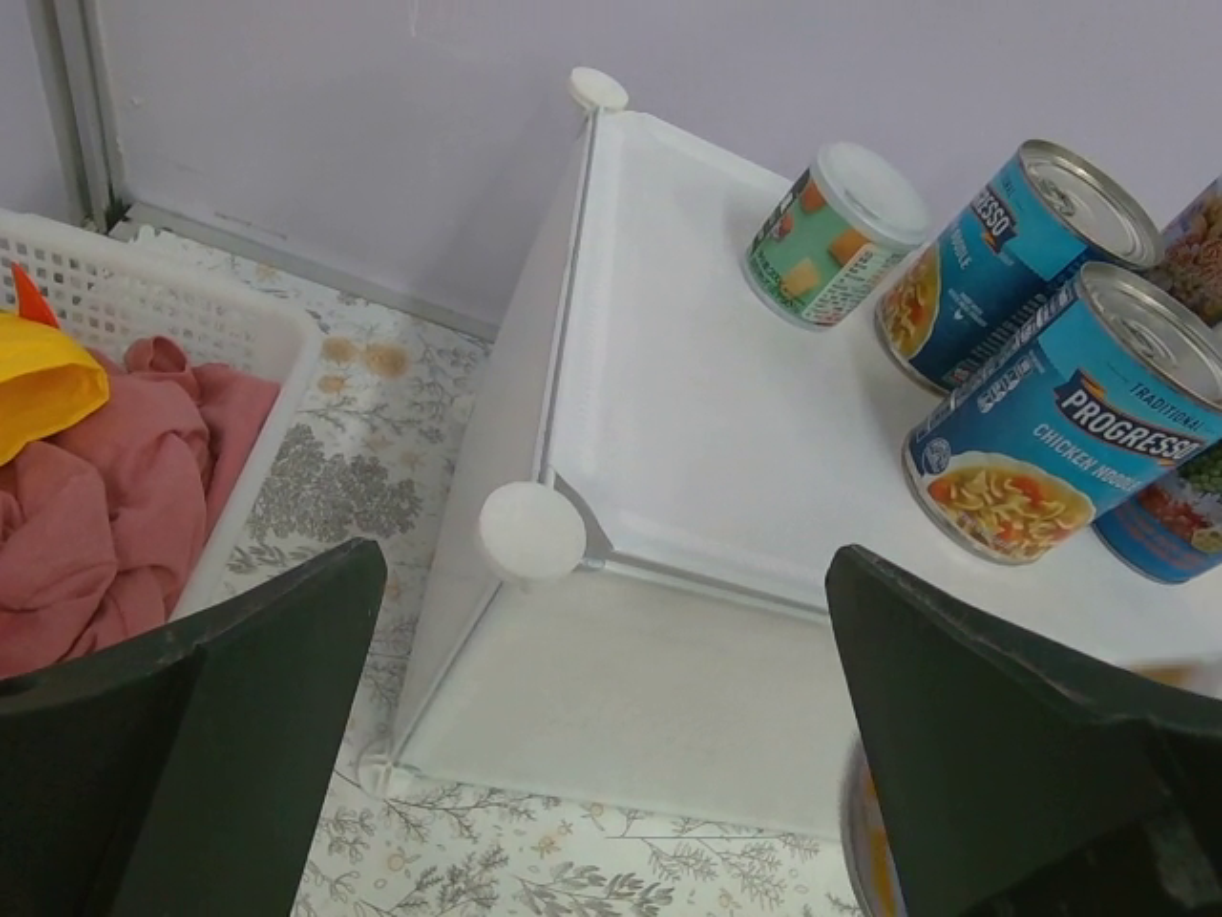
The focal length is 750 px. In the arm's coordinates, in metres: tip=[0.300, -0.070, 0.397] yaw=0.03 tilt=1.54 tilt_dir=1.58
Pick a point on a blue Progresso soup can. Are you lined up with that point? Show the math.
Blue Progresso soup can: pixel (1100, 396)
Where the gripper would land, going straight down: (350, 873)
Offset right in the picture ≈ 0.200 m
Offset up in the picture ≈ 0.113 m
Picture right, in the arm's axes = (cos(yaw), sin(yaw)) = (cos(0.03), sin(0.03)) = (1.000, 0.030)
Picture up, in the arm's axes = (-sin(yaw), cos(yaw)) = (-0.030, 1.000)
Move = offset right * picture right + offset up * picture up = 0.200 * (1.000, 0.030) + 0.113 * (-0.030, 1.000) = (0.197, 0.119) m
Target = tip + move = (0.300, -0.070) + (0.197, 0.119) = (0.497, 0.049) m
Length of the move = sqrt(0.197^2 + 0.119^2) = 0.230 m
Lined up (within 0.02 m)? 0.230 >= 0.02, so no
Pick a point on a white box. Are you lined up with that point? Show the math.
White box: pixel (718, 438)
Where the gripper would land, going straight down: (350, 873)
Offset right in the picture ≈ 0.085 m
Offset up in the picture ≈ 0.122 m
Picture right, in the arm's axes = (cos(yaw), sin(yaw)) = (cos(0.03), sin(0.03)) = (1.000, 0.030)
Picture up, in the arm's axes = (-sin(yaw), cos(yaw)) = (-0.030, 1.000)
Move = offset right * picture right + offset up * picture up = 0.085 * (1.000, 0.030) + 0.122 * (-0.030, 1.000) = (0.081, 0.125) m
Target = tip + move = (0.300, -0.070) + (0.081, 0.125) = (0.381, 0.055) m
Length of the move = sqrt(0.081^2 + 0.125^2) = 0.149 m
Lined up (within 0.02 m)? 0.149 >= 0.02, so no
